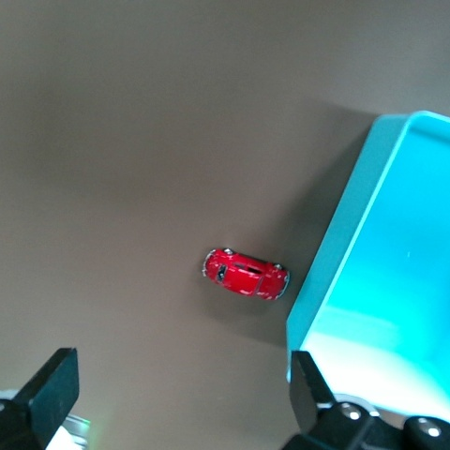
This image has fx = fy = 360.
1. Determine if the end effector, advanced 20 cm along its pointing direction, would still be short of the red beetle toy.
Yes
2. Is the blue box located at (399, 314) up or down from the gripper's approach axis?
down
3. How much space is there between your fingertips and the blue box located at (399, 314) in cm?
42.9
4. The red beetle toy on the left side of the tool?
No
